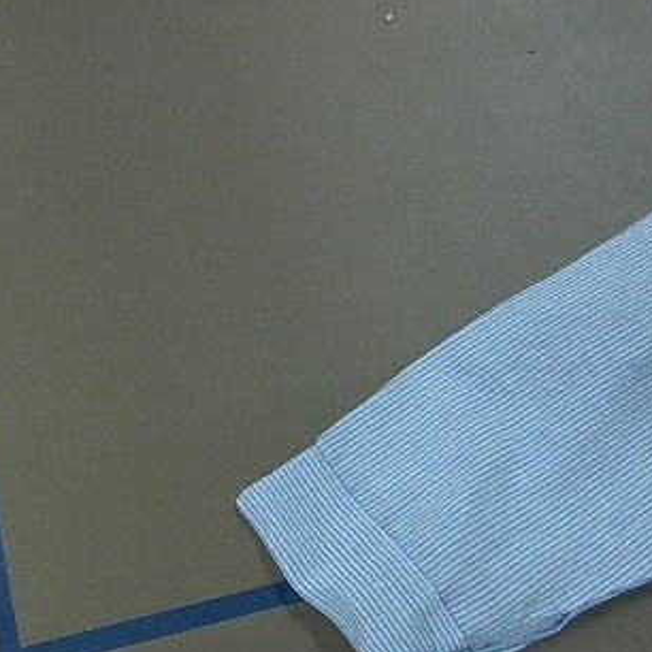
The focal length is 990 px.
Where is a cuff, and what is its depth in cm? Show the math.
Position in the image: (335, 557)
Edge pixels: (323, 612), (400, 548)
Size in pixels = sqrt((400 - 323)**2 + (612 - 548)**2) = 100 px
True size ~ 4.1 cm
Distance from the camera = focal length * true size / size in pixels = 990 * 4.1 / 100 = 40.6 cm
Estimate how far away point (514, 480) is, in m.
0.426
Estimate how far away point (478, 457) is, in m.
0.423
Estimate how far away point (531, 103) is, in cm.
50.1
